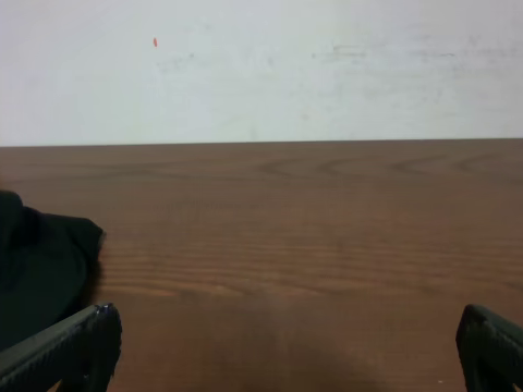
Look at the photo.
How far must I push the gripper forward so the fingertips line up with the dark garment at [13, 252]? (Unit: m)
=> Approx. 0.183 meters
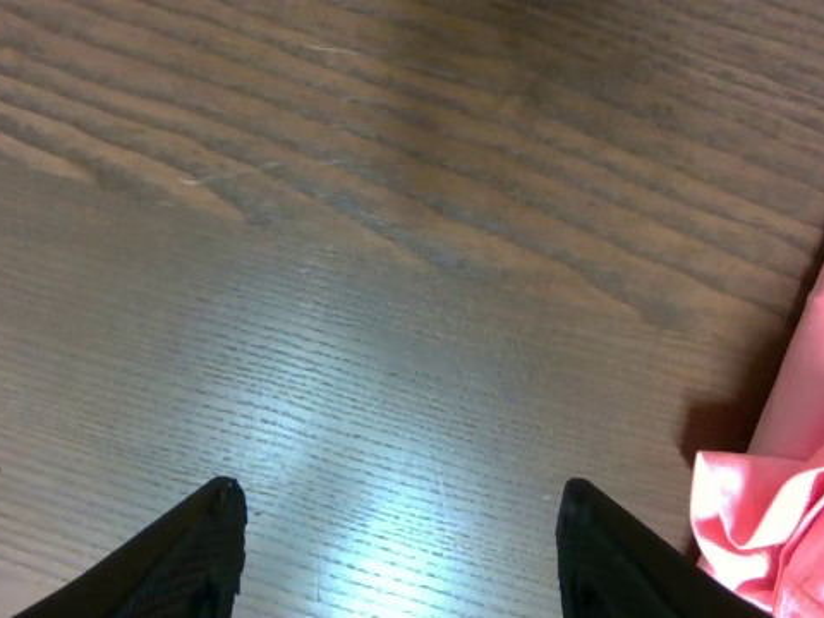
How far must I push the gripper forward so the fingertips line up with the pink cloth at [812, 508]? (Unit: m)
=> Approx. 0.067 meters
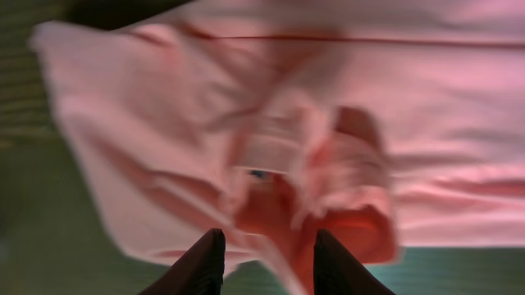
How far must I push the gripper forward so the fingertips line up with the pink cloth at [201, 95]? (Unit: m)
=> Approx. 0.105 meters
